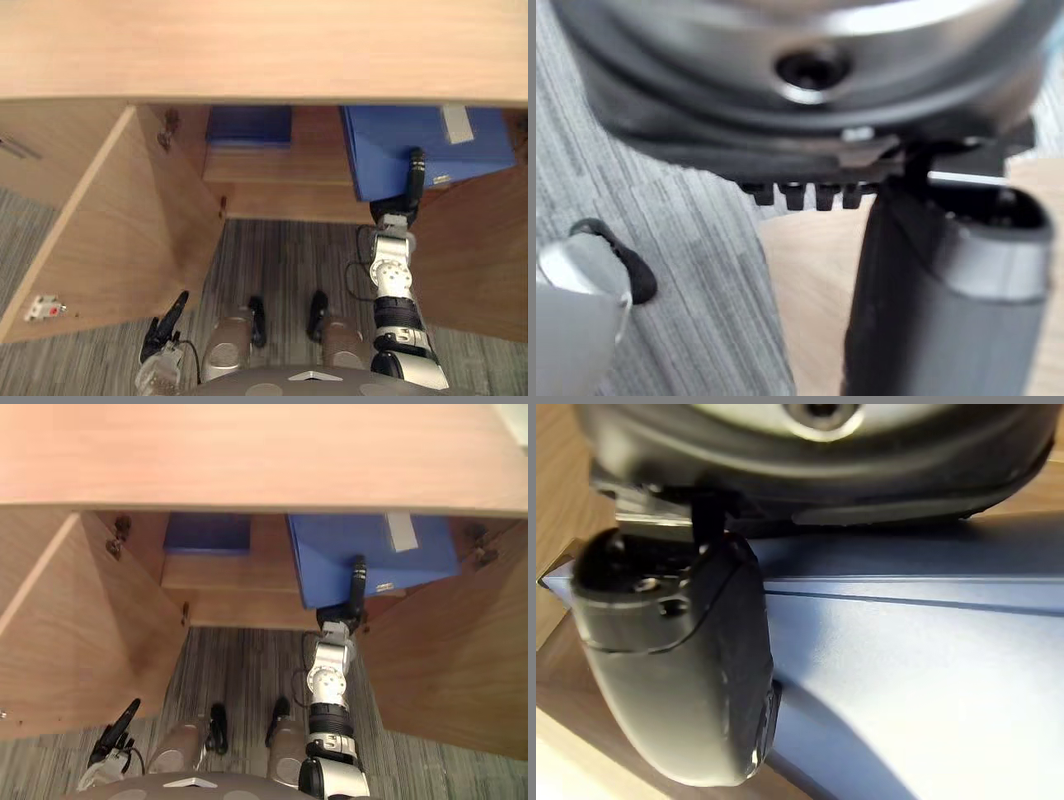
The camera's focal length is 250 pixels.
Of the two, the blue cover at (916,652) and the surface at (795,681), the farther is the surface at (795,681).
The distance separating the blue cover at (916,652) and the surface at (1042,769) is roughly 0.064 m.
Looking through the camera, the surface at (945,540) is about 0.068 m away.
